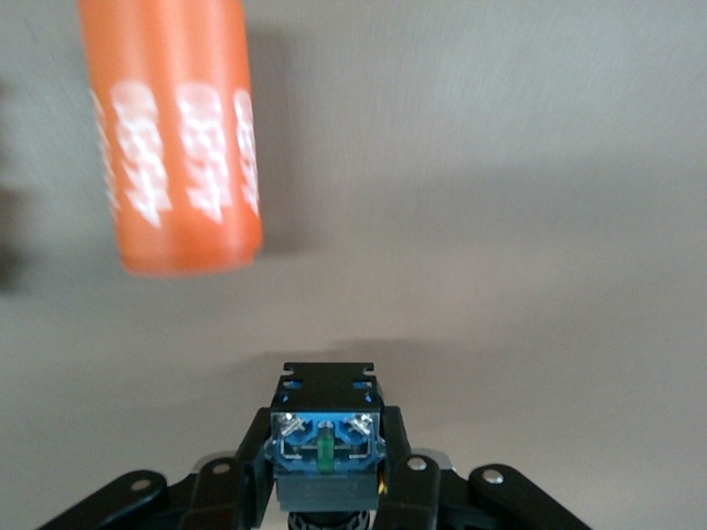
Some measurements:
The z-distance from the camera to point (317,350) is 181 millimeters.
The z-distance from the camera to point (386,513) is 89 millimeters.
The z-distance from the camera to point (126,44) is 114 millimeters.
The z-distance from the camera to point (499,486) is 104 millimeters.
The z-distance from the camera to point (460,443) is 198 millimeters.
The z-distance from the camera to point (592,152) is 172 millimeters.
